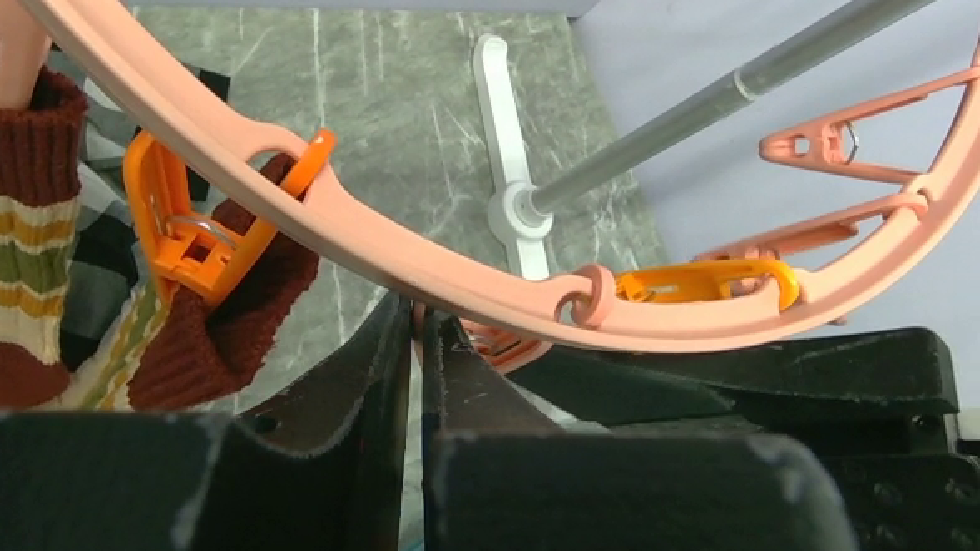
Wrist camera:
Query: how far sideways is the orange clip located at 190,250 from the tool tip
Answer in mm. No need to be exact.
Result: My estimate is 45 mm to the left.
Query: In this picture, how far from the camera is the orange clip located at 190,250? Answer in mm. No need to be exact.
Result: I'd say 131 mm.
